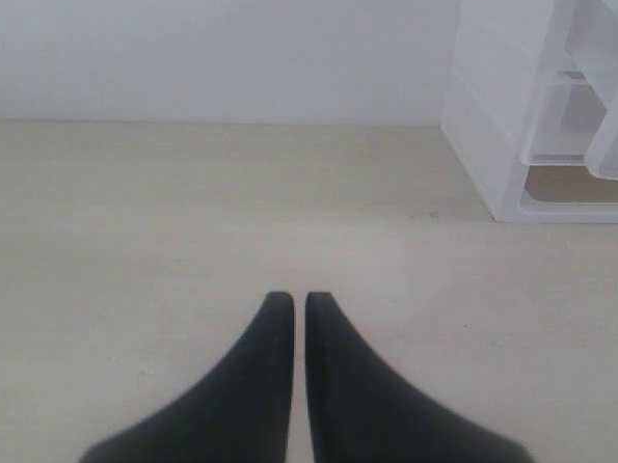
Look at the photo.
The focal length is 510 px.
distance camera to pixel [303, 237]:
0.46 meters
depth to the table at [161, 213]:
0.48 meters
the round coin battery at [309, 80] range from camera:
no round coin battery in view
